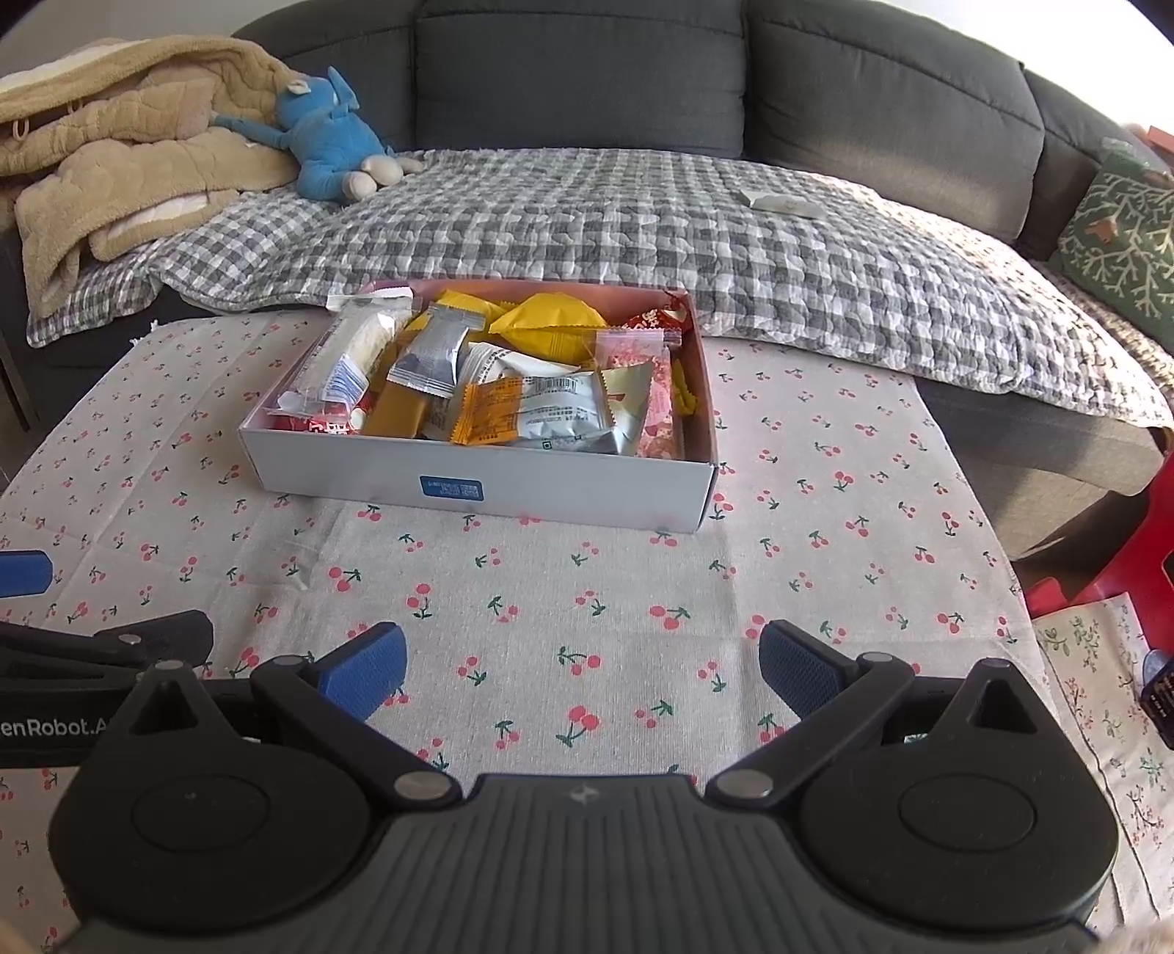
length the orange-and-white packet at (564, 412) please About 73 mm.
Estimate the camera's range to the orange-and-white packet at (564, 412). About 243 mm.
